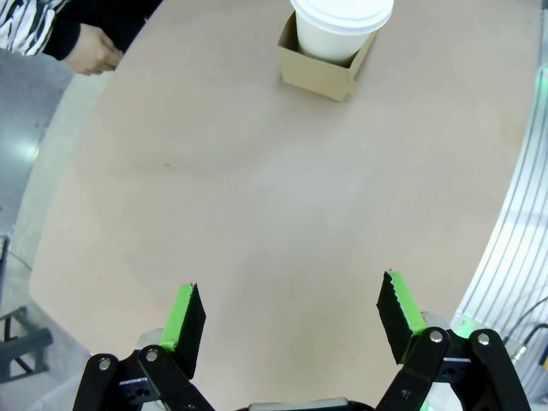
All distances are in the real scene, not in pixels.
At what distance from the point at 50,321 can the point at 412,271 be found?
1902 millimetres

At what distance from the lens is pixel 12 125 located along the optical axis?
1.452 m

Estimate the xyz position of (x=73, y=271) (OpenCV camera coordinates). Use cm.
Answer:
(-31.0, 9.5, 40.4)

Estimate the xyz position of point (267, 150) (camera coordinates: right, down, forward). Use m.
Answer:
(-0.008, -0.074, 0.383)

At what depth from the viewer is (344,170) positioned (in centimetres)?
37.3

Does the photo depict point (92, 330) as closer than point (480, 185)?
No

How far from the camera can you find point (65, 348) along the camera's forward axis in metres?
1.394

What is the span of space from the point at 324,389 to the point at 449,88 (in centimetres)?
44.5

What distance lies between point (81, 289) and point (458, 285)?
54.1cm

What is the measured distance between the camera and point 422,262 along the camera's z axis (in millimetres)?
360

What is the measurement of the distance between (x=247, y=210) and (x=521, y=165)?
552 millimetres

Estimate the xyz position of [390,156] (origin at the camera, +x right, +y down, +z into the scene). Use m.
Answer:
(0.146, -0.067, 0.368)

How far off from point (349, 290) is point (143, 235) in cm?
27.9

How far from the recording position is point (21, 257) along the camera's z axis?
1.427 metres

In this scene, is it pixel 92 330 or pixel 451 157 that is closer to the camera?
pixel 451 157

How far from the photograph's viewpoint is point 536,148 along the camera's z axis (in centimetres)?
47.7

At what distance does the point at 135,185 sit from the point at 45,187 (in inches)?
58.43

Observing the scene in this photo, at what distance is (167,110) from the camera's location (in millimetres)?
398

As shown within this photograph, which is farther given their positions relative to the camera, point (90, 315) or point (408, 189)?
point (90, 315)

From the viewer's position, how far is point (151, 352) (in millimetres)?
89

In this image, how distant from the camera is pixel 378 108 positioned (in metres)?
0.371
